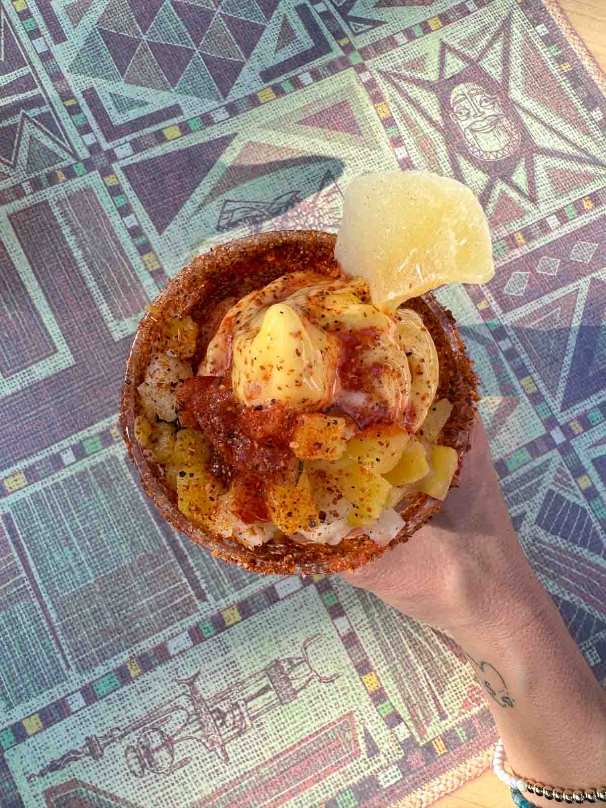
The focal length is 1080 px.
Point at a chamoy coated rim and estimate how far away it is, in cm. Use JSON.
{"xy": [207, 310], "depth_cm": 30.3}
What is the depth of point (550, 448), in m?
0.422
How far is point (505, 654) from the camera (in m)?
0.385
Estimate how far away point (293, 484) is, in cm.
27.3
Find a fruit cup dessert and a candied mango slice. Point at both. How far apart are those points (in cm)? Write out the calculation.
Fruit cup dessert: pixel (311, 382), depth ≈ 26.1 cm
Candied mango slice: pixel (412, 234), depth ≈ 27.2 cm
Difference across the image ≈ 4.5 cm
Depth difference = 27.2 - 26.1 = 1.1 cm
Total distance = sqrt(difference across the image^2 + depth difference^2) = sqrt(4.5^2 + 1.1^2) = 4.6 cm
